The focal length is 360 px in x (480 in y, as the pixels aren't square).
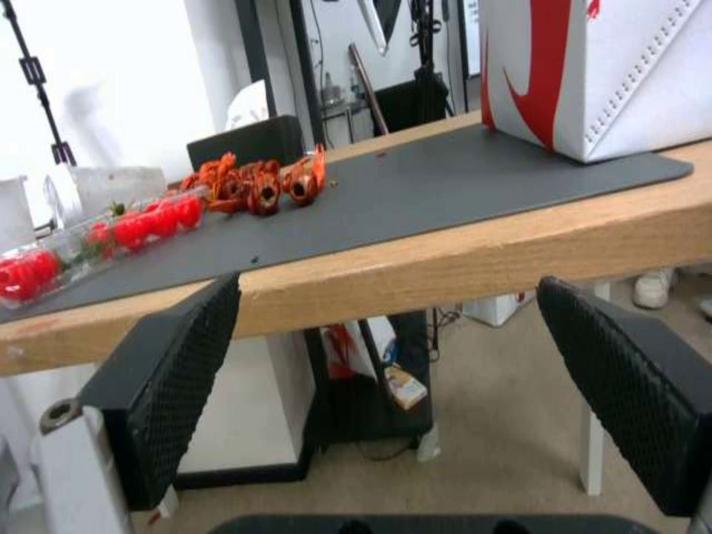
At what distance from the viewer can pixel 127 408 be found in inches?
2.63

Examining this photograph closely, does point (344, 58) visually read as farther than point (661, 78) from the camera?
Yes

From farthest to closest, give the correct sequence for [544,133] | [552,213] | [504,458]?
[504,458] → [544,133] → [552,213]

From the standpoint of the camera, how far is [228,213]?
0.414 meters

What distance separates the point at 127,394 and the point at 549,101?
11.41 inches

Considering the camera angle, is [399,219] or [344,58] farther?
[344,58]

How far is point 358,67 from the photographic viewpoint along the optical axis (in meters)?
2.548

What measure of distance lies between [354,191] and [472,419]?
0.998 meters

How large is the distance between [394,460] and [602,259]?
105.4 cm

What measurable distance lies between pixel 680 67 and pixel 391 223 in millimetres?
184

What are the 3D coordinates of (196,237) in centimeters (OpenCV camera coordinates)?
(-16.5, -2.3, 36.0)

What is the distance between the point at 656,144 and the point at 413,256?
0.171 m

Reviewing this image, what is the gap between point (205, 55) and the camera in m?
0.873

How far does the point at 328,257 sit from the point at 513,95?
221mm

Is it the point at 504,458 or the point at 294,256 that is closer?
the point at 294,256

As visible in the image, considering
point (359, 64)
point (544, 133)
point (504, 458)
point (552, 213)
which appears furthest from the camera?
point (359, 64)

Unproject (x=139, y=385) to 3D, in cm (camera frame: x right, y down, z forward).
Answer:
(-4.5, 1.8, 7.2)

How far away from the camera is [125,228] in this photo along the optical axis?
0.354 meters

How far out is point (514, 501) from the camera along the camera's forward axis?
941 millimetres

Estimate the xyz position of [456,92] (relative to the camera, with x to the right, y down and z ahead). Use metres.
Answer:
(0.645, -0.887, 2.407)

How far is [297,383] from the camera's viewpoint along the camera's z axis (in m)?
1.214

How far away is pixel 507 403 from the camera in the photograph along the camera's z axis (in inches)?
47.12

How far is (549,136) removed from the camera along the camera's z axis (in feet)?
0.896
